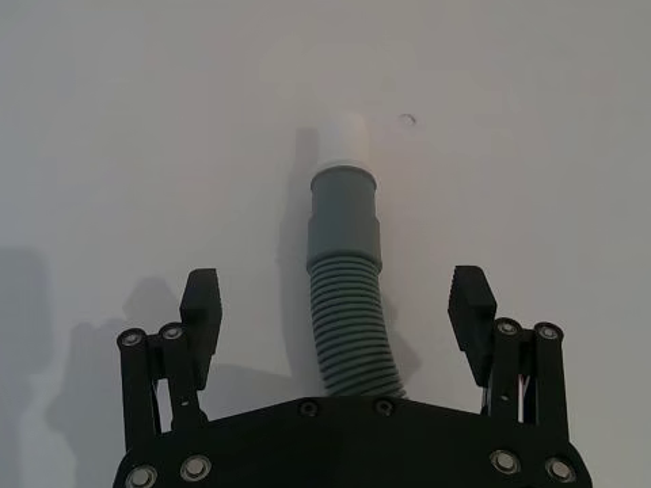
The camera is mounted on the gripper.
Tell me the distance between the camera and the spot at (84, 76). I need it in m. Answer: 0.222
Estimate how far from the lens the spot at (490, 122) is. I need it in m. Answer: 0.235
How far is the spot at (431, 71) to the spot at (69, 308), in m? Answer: 0.182
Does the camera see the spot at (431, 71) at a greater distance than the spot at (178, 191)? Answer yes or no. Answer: Yes.
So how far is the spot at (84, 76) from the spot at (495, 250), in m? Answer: 0.185
